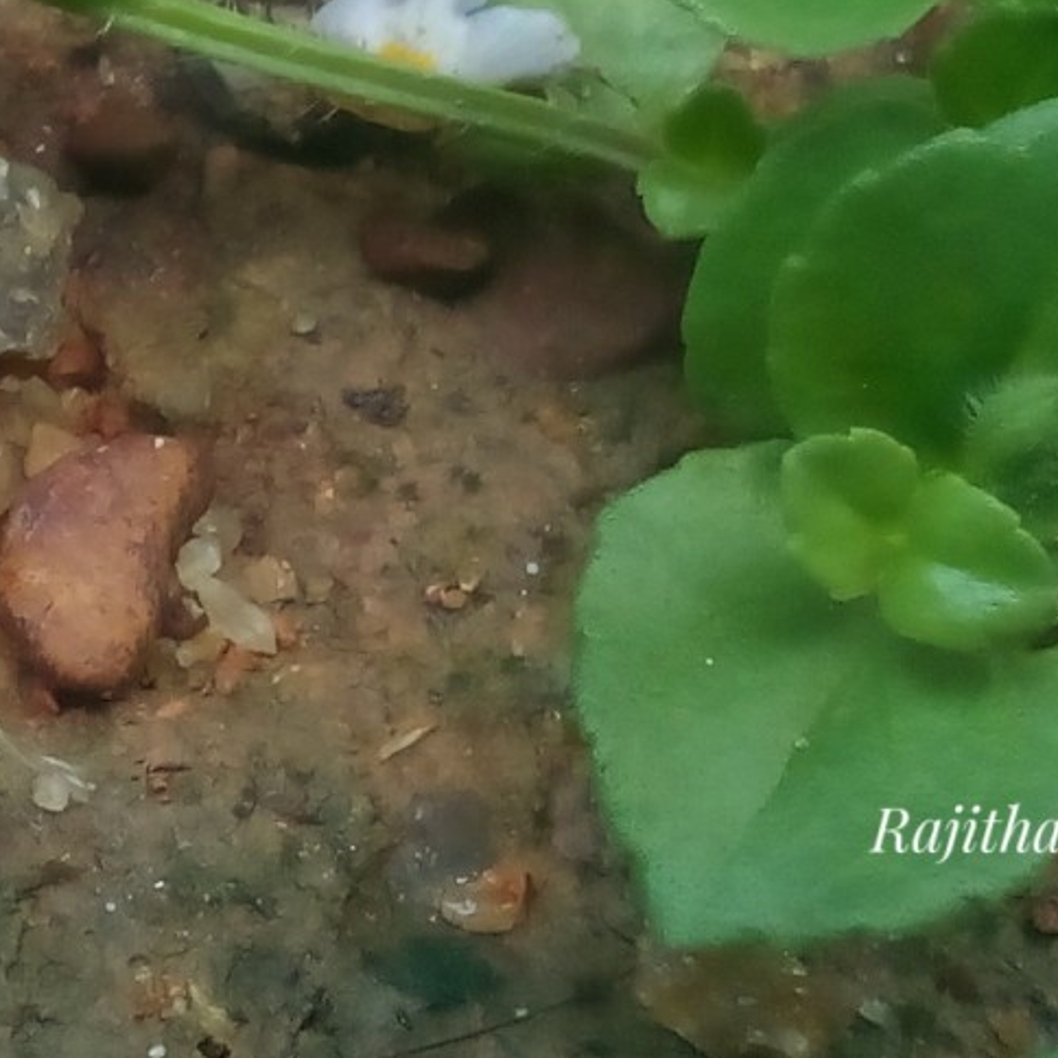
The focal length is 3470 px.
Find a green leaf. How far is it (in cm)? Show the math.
Pixel: (807, 726)
Endpoints: (575, 604), (1048, 851)
Apparent span = √((1048 − 575)² + (851 − 604)²) = 534 px
True span ≈ 1.0 cm
Depth = focal length × true span / apparent span = 3470 × 1.0 / 534 = 6.5 cm
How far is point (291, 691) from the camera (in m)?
0.07
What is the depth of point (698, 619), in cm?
6.9
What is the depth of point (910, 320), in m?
0.07
